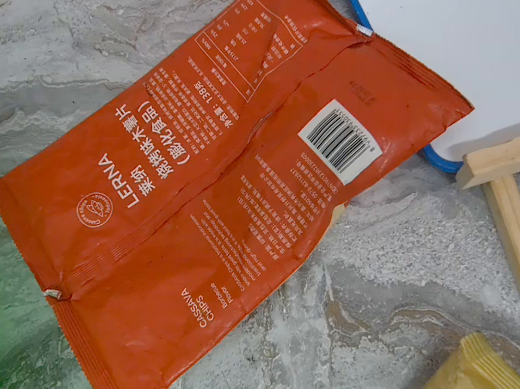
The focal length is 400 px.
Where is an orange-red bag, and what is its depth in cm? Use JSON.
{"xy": [165, 215], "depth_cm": 29.1}
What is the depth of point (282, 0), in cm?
31.1
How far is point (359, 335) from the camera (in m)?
0.256
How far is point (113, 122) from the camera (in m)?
0.316
